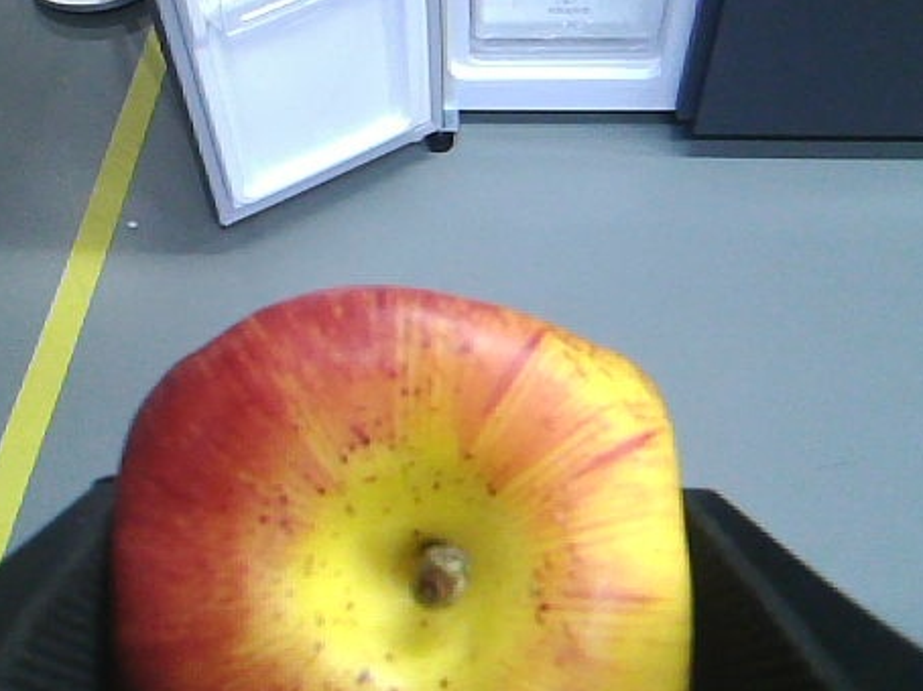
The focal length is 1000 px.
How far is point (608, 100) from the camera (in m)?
1.591
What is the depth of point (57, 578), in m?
0.095
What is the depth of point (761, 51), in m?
1.405
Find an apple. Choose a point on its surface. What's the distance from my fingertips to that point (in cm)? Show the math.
Where the fingertips would meet: at (412, 556), depth ≈ 12.0 cm
Apple: at (403, 570), depth ≈ 10.4 cm
Ahead = object depth - fingertip depth = 10.4 - 12.0 = -1.6 cm
Right of the fingertips ≈ -0.1 cm
Down from the fingertips ≈ -0.3 cm
Total distance = sqrt(ahead^2 + right^2 + down^2) = sqrt((-1.6)^2 + (-0.1)^2 + (-0.3)^2) = 1.6 cm
